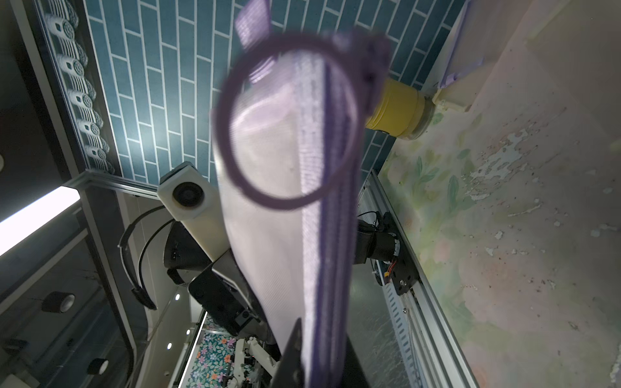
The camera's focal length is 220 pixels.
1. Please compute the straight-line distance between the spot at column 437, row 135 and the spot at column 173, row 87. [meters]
0.68 meters
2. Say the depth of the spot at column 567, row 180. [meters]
0.25 meters
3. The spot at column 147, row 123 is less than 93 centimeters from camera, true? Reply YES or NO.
YES
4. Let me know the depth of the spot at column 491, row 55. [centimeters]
38 centimeters
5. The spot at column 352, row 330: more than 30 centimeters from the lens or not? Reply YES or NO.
YES
